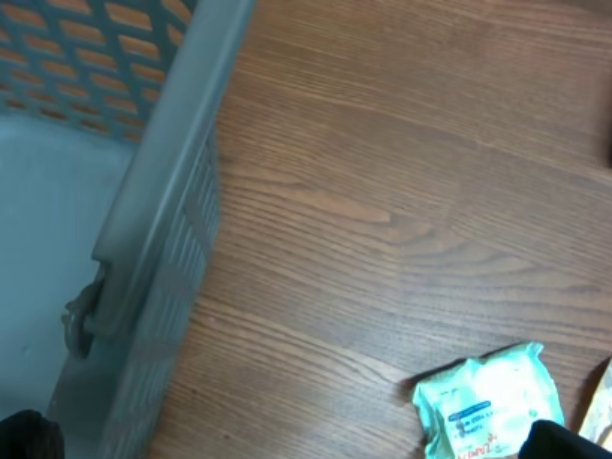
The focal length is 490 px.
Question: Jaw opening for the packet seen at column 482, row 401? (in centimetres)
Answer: 7.4

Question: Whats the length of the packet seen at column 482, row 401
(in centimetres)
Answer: 10.6

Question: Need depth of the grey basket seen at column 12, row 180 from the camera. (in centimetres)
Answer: 39.8

